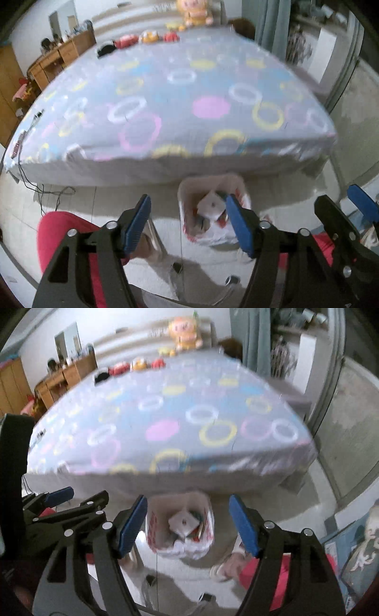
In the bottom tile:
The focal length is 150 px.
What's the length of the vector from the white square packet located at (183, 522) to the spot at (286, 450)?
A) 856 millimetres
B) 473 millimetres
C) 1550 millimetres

B

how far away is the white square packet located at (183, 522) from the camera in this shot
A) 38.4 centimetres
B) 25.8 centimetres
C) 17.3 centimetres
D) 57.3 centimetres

D

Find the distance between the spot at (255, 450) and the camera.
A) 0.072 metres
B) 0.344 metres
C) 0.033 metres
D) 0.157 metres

B

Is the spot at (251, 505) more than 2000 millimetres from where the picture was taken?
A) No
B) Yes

A

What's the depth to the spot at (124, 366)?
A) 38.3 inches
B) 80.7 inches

A

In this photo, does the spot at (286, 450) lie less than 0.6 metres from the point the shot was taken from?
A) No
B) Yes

B

